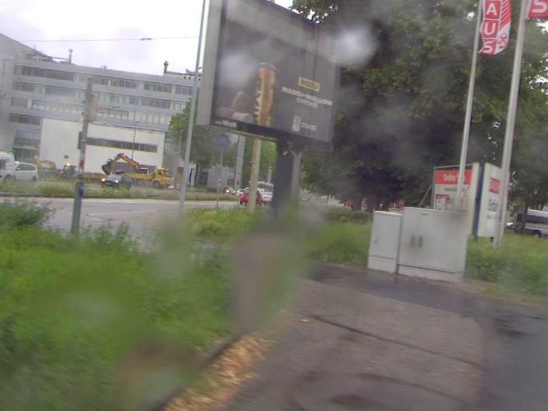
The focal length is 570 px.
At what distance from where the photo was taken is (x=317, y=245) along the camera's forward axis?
1391 cm

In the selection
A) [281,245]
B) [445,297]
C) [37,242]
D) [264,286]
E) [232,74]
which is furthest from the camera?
[281,245]

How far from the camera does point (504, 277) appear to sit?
11.2 metres

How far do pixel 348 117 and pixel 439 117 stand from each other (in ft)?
22.1

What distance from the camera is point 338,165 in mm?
41763

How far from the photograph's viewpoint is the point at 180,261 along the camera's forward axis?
7.40 meters

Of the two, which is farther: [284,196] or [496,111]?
[496,111]

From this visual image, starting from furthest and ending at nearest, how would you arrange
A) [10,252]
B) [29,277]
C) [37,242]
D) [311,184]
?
[311,184]
[37,242]
[10,252]
[29,277]

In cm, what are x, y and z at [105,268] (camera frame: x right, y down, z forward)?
(-180, 67, 665)

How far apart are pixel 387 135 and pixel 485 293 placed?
3535cm

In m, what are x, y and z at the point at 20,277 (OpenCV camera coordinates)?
(-2.79, 0.79, 7.01)

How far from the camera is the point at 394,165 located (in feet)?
130

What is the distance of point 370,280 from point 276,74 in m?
5.45

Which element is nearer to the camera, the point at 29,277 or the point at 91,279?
the point at 91,279

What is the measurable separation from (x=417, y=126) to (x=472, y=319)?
34168 mm

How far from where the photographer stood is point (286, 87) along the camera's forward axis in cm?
1325

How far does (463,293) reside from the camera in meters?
9.20

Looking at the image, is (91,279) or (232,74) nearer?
(91,279)

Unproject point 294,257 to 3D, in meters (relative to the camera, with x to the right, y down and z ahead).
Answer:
(0.47, 1.09, 12.46)

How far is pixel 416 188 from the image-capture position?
127 feet

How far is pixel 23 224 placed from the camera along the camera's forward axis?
1065 centimetres

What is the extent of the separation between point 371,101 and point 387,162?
19.4 feet

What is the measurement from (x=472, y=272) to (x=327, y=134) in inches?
194
